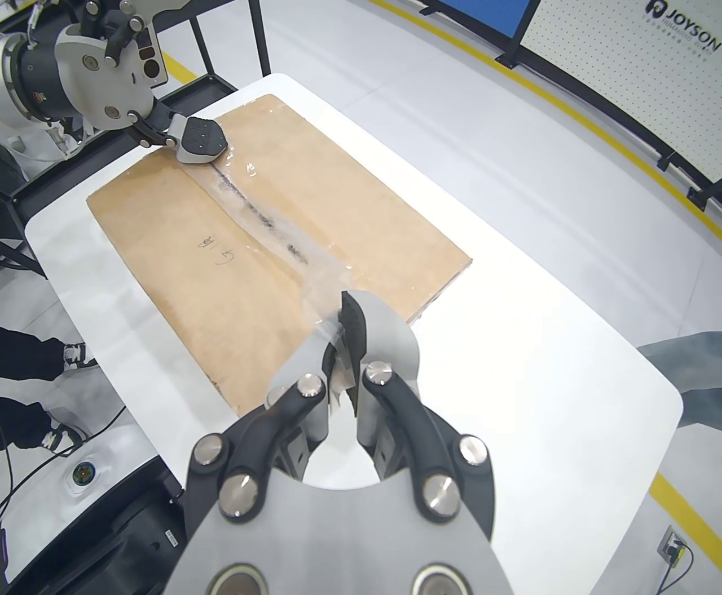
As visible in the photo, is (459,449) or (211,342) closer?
(459,449)

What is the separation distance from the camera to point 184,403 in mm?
344

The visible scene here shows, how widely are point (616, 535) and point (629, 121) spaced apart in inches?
89.48

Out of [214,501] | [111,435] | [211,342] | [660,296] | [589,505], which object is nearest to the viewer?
[214,501]

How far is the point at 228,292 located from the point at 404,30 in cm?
237.3

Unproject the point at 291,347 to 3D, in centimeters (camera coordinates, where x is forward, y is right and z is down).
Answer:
(21.8, -5.4, 4.1)

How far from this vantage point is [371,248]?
9.93 inches

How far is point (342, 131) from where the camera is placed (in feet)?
1.72

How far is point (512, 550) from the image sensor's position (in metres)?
0.32

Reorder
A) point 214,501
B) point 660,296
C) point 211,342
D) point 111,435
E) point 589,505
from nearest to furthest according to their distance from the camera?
point 214,501
point 211,342
point 589,505
point 111,435
point 660,296

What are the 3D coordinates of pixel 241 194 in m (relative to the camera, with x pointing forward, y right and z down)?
(0.264, -0.117, -0.101)

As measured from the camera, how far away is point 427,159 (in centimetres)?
130.3

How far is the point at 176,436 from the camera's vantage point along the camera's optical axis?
0.33 m

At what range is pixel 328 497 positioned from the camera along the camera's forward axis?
2.37 inches

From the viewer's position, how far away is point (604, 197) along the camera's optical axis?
4.449 feet

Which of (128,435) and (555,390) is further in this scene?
(128,435)

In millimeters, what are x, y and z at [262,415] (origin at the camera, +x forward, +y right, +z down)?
(76, -27, 33)

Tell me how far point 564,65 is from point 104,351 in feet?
8.41

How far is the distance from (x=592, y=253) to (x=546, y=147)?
26.14 inches

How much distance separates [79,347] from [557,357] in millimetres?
1298

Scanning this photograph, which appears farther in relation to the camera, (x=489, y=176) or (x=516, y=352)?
(x=489, y=176)

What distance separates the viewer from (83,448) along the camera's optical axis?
568mm

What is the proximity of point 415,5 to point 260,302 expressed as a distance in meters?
2.82
